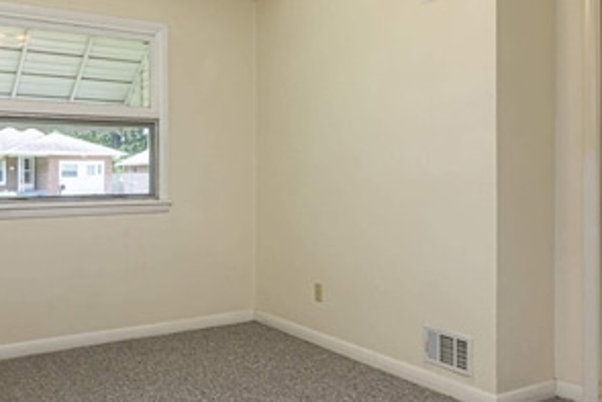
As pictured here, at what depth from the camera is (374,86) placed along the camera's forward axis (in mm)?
3834

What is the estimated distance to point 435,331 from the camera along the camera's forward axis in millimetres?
3437

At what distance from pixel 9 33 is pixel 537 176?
10.5 feet

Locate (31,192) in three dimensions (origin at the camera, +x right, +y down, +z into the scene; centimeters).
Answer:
(-176, -5, 404)

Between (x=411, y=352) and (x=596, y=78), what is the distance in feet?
5.53

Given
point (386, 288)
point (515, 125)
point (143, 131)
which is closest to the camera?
point (515, 125)

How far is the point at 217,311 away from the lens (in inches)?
187

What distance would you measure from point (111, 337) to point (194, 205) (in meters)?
1.11

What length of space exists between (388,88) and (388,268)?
1.03 metres

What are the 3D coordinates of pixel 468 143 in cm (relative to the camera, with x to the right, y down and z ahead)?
(82, -28, 328)

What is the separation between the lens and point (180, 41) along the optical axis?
14.9 ft

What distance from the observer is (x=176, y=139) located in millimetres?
4548

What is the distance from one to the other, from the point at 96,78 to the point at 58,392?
2.11 meters

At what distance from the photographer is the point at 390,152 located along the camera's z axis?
3734mm

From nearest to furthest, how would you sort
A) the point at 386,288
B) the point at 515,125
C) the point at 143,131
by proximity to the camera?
the point at 515,125 → the point at 386,288 → the point at 143,131

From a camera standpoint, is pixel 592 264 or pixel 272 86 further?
pixel 272 86

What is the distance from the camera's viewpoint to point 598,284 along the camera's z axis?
3218 millimetres

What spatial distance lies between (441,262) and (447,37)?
3.80 feet

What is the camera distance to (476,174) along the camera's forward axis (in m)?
3.23

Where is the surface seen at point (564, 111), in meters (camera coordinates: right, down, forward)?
(1.32, -0.45, 3.36)

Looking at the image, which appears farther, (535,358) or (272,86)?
(272,86)

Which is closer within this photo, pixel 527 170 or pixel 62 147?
pixel 527 170

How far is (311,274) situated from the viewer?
14.4 feet
